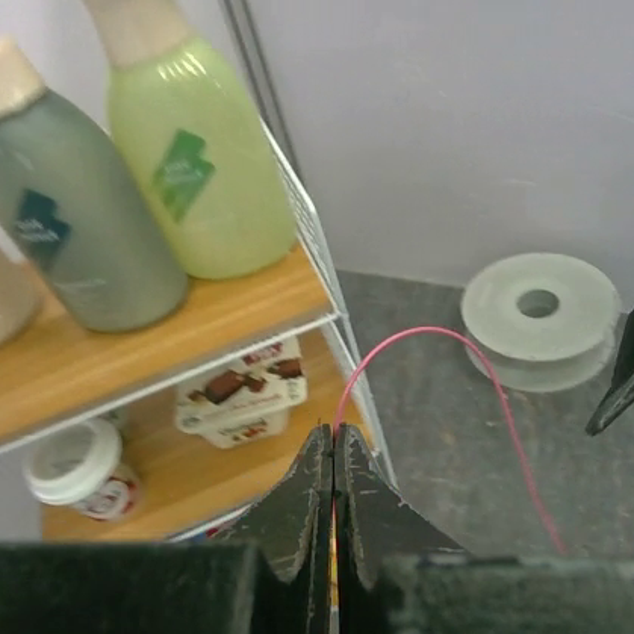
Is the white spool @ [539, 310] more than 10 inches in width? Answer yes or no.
no

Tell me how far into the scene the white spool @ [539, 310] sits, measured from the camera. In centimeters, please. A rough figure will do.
79 centimeters

